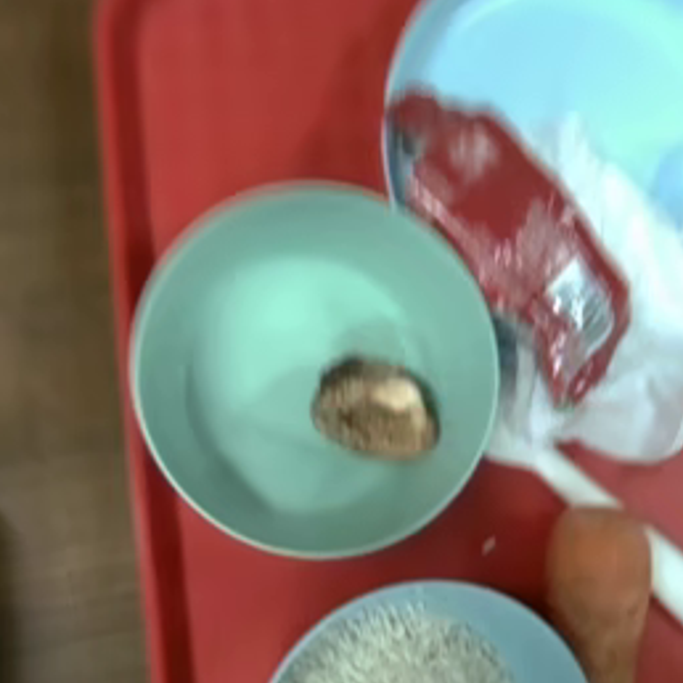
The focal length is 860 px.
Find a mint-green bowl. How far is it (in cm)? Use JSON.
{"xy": [305, 281], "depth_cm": 31.4}
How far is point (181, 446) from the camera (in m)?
0.285
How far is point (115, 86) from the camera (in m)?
0.306
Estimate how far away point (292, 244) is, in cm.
29.9
